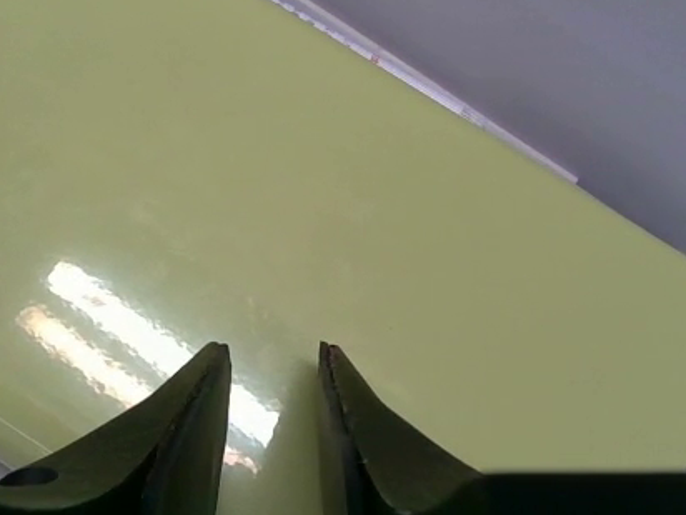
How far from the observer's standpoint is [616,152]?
438 millimetres

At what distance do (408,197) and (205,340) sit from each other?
0.066 meters

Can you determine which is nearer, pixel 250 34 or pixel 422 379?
pixel 422 379

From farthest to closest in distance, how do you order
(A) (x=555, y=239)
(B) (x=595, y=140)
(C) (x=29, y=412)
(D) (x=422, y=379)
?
(B) (x=595, y=140), (A) (x=555, y=239), (D) (x=422, y=379), (C) (x=29, y=412)

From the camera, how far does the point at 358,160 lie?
6.92 inches

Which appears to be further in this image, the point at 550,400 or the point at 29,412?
the point at 550,400

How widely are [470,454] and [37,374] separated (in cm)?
10.2

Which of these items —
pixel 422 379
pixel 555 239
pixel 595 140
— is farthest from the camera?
pixel 595 140

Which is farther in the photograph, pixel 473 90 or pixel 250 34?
pixel 473 90

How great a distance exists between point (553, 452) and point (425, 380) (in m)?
0.036

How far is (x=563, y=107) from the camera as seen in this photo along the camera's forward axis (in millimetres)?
432

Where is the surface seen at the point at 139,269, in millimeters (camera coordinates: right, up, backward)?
(-48, -3, -152)

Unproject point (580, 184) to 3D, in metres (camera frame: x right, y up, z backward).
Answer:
(0.167, 0.051, -0.474)

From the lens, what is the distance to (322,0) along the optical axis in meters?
0.472

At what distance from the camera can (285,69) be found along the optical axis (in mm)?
181

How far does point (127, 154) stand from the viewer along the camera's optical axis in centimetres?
16.1

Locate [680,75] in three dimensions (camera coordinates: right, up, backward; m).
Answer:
(0.184, 0.099, -0.372)

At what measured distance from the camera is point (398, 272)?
16.7 centimetres

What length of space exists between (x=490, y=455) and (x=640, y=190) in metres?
0.351

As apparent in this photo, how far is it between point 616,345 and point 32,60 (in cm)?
16.9

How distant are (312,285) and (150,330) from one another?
1.58 inches

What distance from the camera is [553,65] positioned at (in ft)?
1.349

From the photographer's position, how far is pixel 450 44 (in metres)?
0.441
